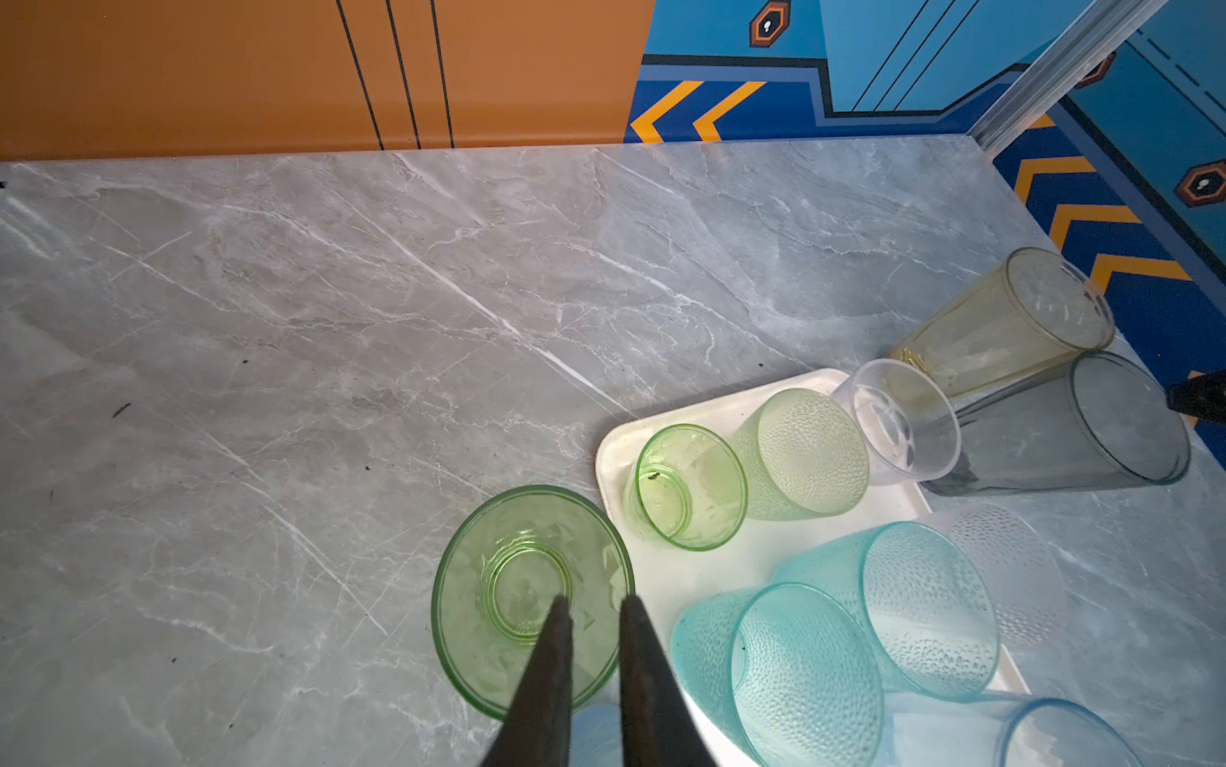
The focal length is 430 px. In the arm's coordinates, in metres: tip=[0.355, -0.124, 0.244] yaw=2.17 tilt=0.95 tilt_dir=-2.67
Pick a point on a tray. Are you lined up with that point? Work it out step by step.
Tray: at (679, 576)
Where the gripper would land if it went straight down: (536, 615)
Gap right in the image ≈ 0.104 m
Gap up in the image ≈ 0.022 m
Image right, in the arm's axes = (cos(yaw), sin(yaw)) = (cos(2.17), sin(2.17)) = (-0.564, 0.826)
Image up, in the arm's axes = (-sin(yaw), cos(yaw)) = (-0.826, -0.564)
Move = gap right × image right + gap up × image up = 0.104 × (-0.564, 0.826) + 0.022 × (-0.826, -0.564) = (-0.077, 0.073) m
Goal = tip + move = (0.355, -0.124) + (-0.077, 0.073) = (0.278, -0.051) m
Distance to move = √((-0.077)² + 0.073²) = 0.106 m
Lined up (within 0.02 m)? 0.106 ≥ 0.02, so no
